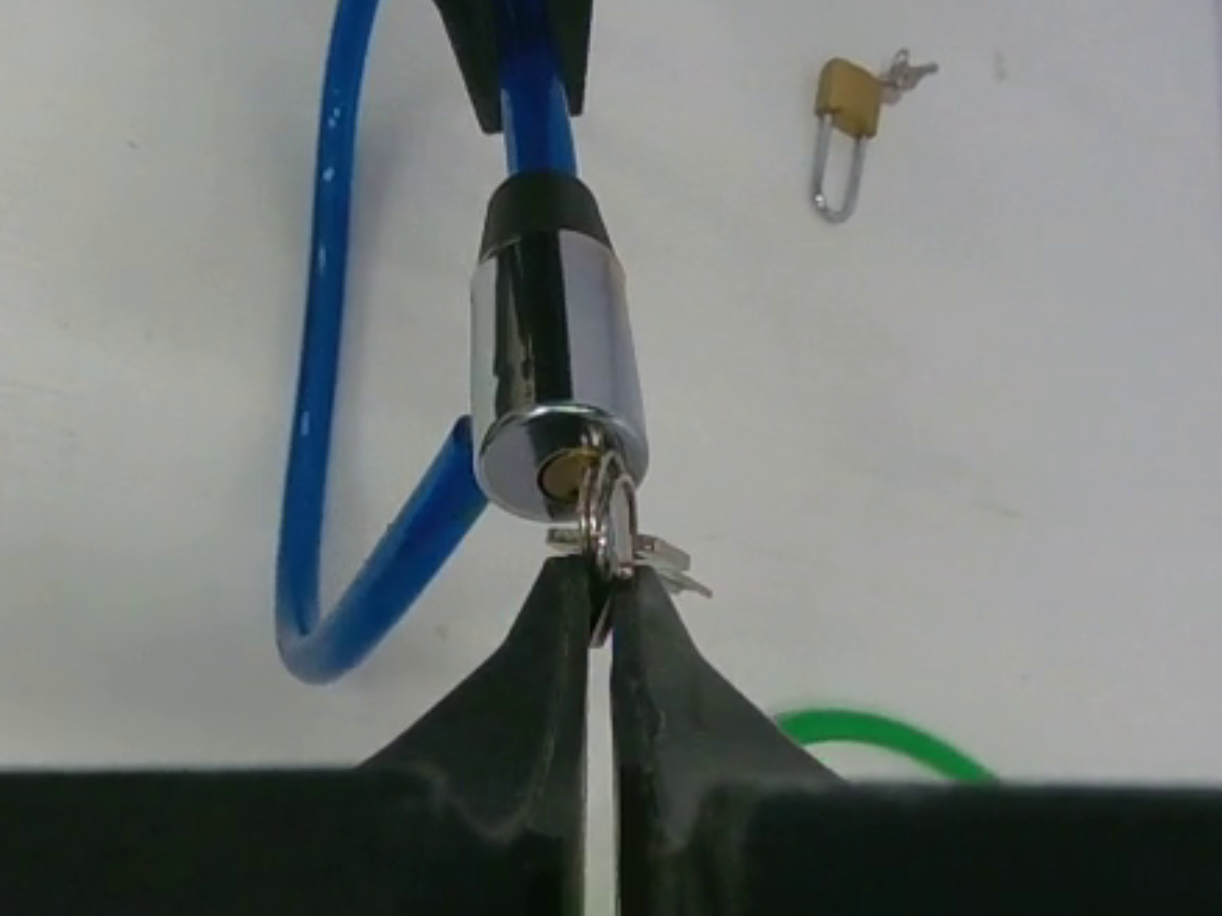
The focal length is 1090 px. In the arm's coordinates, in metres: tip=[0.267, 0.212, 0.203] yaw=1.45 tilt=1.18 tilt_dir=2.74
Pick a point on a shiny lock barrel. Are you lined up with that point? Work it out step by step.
Shiny lock barrel: at (558, 391)
Going straight down, the gripper lands at: (363, 630)
Gap right in the picture ≈ -0.008 m (measured in the arm's xy plane; from this camera angle, the point appears right of the landing spot)
Gap up in the picture ≈ 0.027 m
Picture right, in the arm's axes = (cos(yaw), sin(yaw)) = (cos(1.45), sin(1.45)) = (0.121, 0.993)
Picture up, in the arm's axes = (-sin(yaw), cos(yaw)) = (-0.993, 0.121)
Move = gap right × picture right + gap up × picture up = -0.008 × (0.121, 0.993) + 0.027 × (-0.993, 0.121) = (-0.028, -0.005) m
Target = tip + move = (0.267, 0.212) + (-0.028, -0.005) = (0.239, 0.207) m
Distance to move = √((-0.028)² + (-0.005)²) = 0.028 m
Lined up (within 0.02 m)? 0.028 ≥ 0.02, so no
